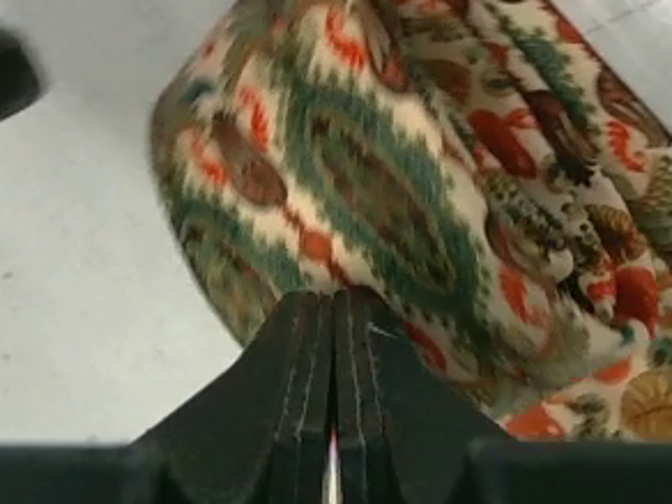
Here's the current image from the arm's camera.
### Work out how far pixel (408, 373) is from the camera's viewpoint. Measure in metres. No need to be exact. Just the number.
0.10

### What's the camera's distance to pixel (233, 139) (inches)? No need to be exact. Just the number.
6

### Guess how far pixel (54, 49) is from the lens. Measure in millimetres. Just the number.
234

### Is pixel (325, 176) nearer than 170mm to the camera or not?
yes

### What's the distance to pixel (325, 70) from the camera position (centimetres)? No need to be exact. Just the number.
13

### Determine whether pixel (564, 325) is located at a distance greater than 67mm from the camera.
yes

